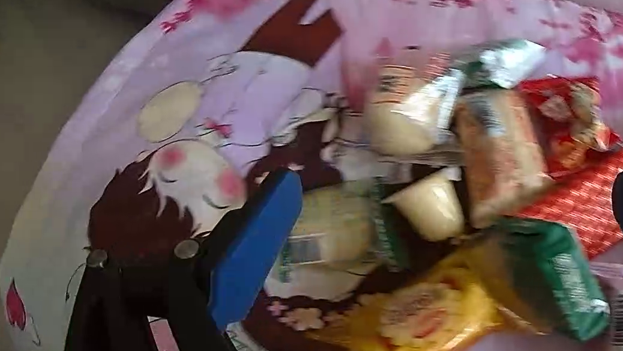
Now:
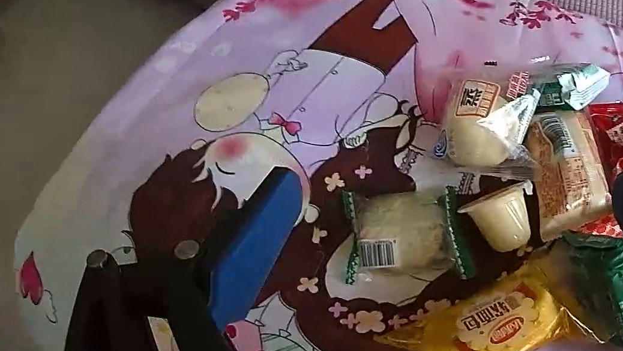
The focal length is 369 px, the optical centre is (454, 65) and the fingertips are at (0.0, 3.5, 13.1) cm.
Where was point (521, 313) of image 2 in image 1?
[445, 306]
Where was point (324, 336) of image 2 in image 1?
[266, 335]
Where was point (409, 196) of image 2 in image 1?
[334, 190]
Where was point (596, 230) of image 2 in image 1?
[531, 214]
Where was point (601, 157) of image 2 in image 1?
[535, 136]
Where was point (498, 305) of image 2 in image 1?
[422, 298]
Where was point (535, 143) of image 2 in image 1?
[463, 126]
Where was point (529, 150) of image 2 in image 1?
[456, 134]
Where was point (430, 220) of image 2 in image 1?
[356, 212]
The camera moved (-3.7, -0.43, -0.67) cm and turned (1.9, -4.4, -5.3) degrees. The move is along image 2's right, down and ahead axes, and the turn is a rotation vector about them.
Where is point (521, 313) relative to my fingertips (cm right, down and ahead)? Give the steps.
Match in image 1: (445, 306)
Lens distortion: too large to triangulate
Depth: about 15.2 cm
Right of the camera: about 3.3 cm
Down from the camera: about 12.3 cm
From the fingertips = (right, down, depth) - fingertips = (3.3, 12.3, 15.2) - (0.0, 3.5, 13.1) = (3.3, 8.8, 2.1) cm
Between the fingers? no
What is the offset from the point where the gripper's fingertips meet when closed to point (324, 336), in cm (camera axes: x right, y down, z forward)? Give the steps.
Match in image 1: (266, 335)
Lens distortion: too large to triangulate
Depth: about 16.3 cm
Right of the camera: about -7.6 cm
Down from the camera: about 15.7 cm
From the fingertips = (right, down, depth) - fingertips = (-7.6, 15.7, 16.3) - (0.0, 3.5, 13.1) = (-7.6, 12.2, 3.2) cm
Between the fingers? no
